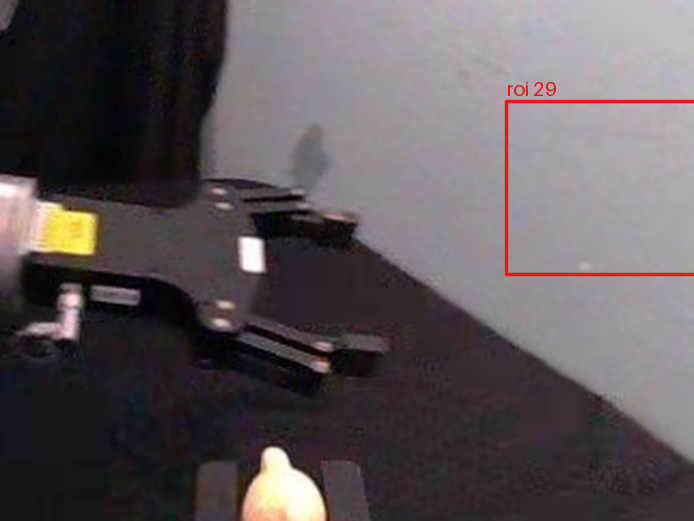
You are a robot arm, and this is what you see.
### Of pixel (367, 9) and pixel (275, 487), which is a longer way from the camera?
Pixel (367, 9)

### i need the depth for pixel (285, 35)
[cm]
85 cm

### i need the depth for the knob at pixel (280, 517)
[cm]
15 cm

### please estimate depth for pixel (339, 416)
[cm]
51 cm

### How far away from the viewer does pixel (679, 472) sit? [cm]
51 cm

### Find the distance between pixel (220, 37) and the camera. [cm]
95 cm

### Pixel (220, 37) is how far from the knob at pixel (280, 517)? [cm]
87 cm

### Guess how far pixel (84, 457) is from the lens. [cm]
43 cm

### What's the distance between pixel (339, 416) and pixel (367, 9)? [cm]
39 cm

